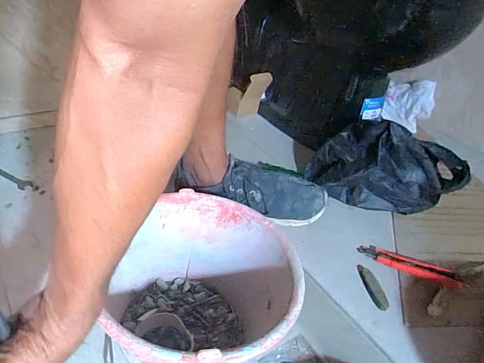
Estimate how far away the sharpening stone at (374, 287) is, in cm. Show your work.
Edges: (360, 264), (385, 311)
Physical size ≈ 8.6 cm
Size in the image = √((385 − 360)² + (311 − 264)²) = 53 px
Focal length ≈ 360 px
Depth = focal length × physical size ÷ size in the image = 360 × 8.6 ÷ 53 = 58.4 cm
